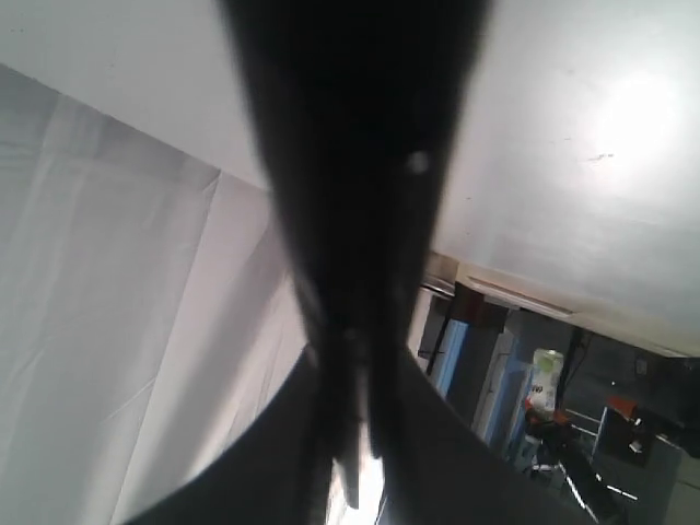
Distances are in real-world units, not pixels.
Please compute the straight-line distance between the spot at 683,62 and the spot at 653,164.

Measured point to point, the spot at 683,62 and the spot at 653,164 are 70 mm apart.

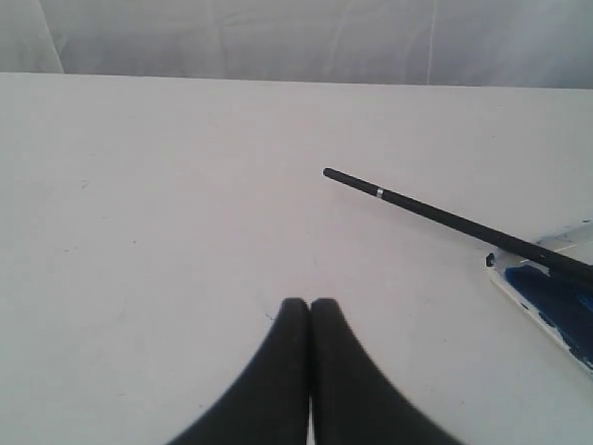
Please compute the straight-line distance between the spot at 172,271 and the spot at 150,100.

Measured point to point, the spot at 172,271 and the spot at 150,100 are 366 mm apart.

